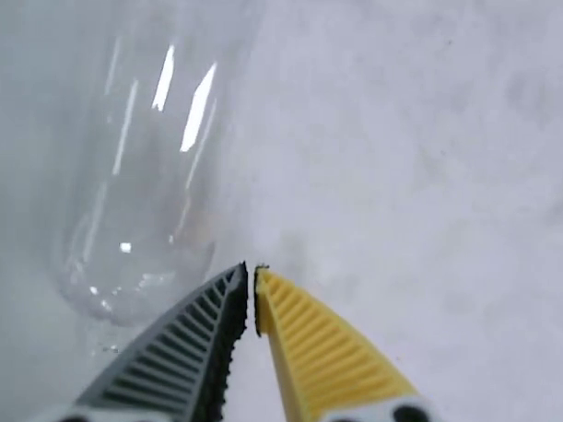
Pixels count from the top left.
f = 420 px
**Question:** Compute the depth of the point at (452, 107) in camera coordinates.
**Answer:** Maybe 13.2 cm.

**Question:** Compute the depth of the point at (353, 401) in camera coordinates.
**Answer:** Maybe 8.3 cm.

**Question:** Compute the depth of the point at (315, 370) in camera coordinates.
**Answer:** Maybe 9.1 cm.

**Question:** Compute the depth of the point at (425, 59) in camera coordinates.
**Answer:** Maybe 12.9 cm.

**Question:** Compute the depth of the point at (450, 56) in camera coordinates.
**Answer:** Maybe 12.8 cm.

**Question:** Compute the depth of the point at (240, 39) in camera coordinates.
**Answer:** Maybe 13.0 cm.

